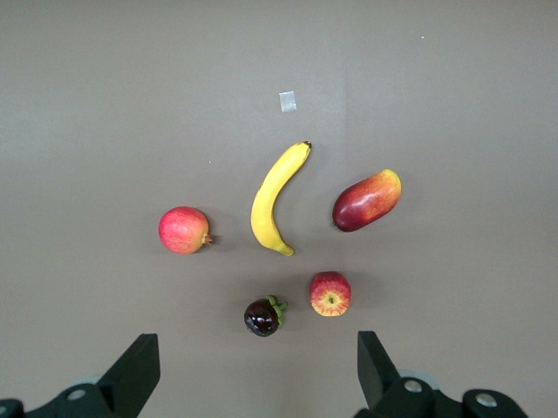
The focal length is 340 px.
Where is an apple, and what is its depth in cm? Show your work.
Position in the image: (330, 287)
Endpoints: (330, 272), (330, 315)
Apparent size = 315 - 272 = 43 px
Real size: about 6.7 cm
Depth = focal length * real size / apparent size = 340 * 6.7 / 43 = 53.0 cm
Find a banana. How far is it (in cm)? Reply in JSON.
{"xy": [264, 228], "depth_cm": 54.3}
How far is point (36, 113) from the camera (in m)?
0.570
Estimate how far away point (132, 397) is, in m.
0.124
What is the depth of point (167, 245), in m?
0.530
